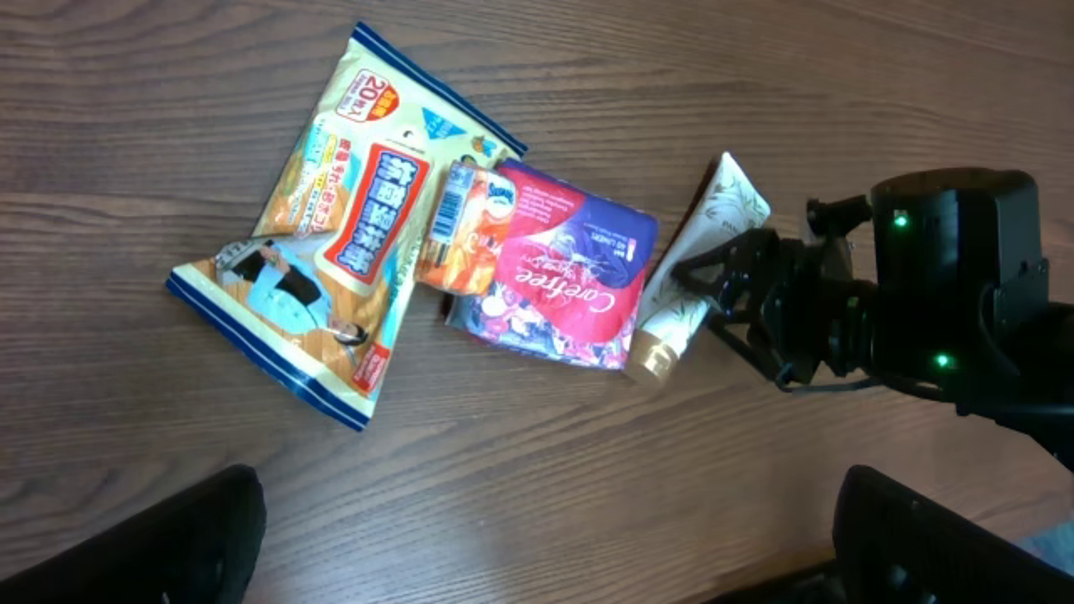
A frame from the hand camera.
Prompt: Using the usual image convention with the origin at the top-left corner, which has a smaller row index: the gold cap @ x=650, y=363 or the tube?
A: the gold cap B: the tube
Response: B

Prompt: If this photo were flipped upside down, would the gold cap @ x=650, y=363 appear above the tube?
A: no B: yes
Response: B

